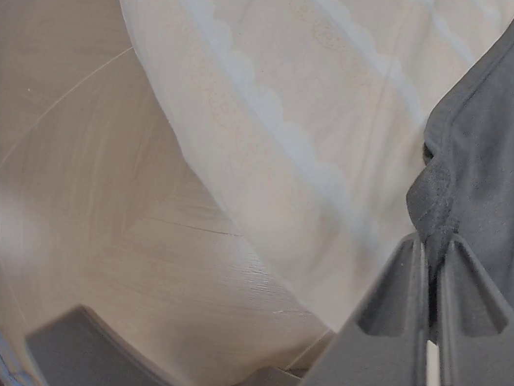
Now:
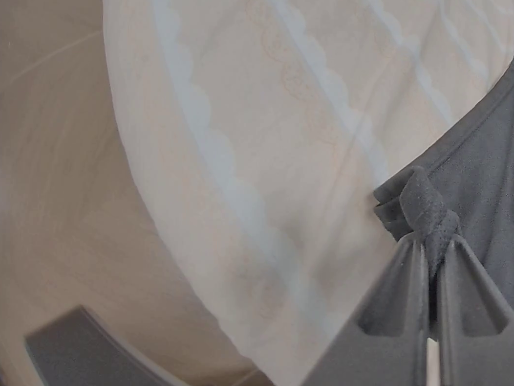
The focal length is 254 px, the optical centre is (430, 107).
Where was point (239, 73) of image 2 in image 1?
[275, 35]
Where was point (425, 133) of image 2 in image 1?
[449, 71]
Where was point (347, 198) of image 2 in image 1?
[387, 129]
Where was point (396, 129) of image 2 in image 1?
[423, 69]
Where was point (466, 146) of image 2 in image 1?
[489, 79]
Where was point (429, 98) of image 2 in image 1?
[448, 41]
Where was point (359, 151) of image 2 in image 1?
[392, 88]
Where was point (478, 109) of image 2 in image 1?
[495, 48]
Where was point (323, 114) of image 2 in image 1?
[355, 61]
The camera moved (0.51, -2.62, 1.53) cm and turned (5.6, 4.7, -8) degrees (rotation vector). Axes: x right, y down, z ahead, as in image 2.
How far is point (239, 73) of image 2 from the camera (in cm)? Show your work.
Match in image 1: (275, 35)
Lens distortion: too large to triangulate
Estimated depth ≈ 12.1 cm
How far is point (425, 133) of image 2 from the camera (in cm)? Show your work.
Match in image 1: (449, 71)
Lens distortion: small
Without the rotation = (449, 71) rotated by (-5.6, -4.7, 8) degrees = (431, 98)
Disparity in y = 98 - 133 = -35 px
Pixels from centre = 98 - 107 = -9 px
Depth = (focal length · move down - pixels from centre · move ahead) / disparity = (254 · (-2.62) - (-9) · 1.53) / (-35) = (-665.48 - (-13.77)) / (-35) = -651.71 / (-35) = 18.6 cm
